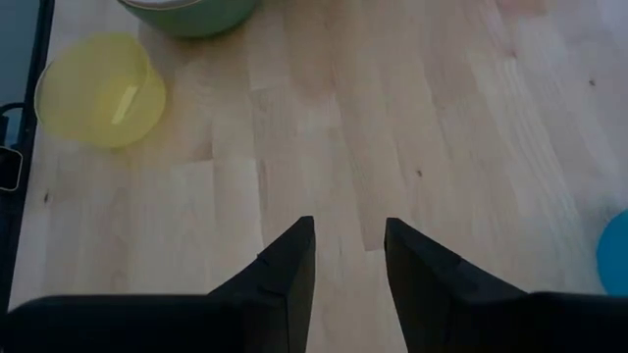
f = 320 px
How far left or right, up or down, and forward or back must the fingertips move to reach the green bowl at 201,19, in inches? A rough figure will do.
left by 5, up by 4 and forward by 9

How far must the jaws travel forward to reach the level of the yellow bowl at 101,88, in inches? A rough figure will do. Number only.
10

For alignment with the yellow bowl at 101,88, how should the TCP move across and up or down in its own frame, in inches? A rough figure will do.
left by 10 and up by 1

